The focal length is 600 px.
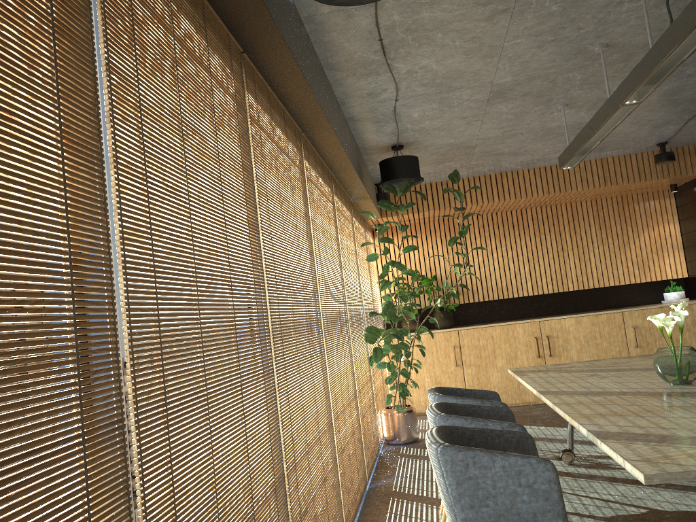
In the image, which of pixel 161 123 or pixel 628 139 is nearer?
pixel 161 123

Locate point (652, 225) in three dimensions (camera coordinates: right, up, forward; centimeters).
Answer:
(489, 57, 968)

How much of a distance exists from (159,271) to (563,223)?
356 inches

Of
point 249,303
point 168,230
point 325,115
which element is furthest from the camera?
point 325,115

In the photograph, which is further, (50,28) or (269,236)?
(269,236)

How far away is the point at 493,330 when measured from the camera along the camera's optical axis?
930 centimetres

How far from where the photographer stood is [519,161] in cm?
835

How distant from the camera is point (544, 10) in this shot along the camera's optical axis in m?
4.00

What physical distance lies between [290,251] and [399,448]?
433cm

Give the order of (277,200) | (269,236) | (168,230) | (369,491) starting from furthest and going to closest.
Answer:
1. (369,491)
2. (277,200)
3. (269,236)
4. (168,230)

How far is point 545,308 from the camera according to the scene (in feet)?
32.8

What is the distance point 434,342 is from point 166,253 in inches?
309

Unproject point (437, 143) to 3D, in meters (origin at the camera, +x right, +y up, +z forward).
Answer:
(1.03, 1.36, 6.93)

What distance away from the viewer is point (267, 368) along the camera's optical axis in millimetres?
2984

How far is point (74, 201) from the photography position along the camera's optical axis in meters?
1.43

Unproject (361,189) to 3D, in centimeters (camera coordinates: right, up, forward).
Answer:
(16, 82, 695)

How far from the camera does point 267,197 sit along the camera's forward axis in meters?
3.29

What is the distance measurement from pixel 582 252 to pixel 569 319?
50.8 inches

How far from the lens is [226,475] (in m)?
2.18

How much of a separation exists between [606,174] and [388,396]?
452 cm

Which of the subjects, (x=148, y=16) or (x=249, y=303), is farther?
(x=249, y=303)

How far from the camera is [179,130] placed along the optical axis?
2153 mm

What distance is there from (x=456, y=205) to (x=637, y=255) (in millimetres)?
3193
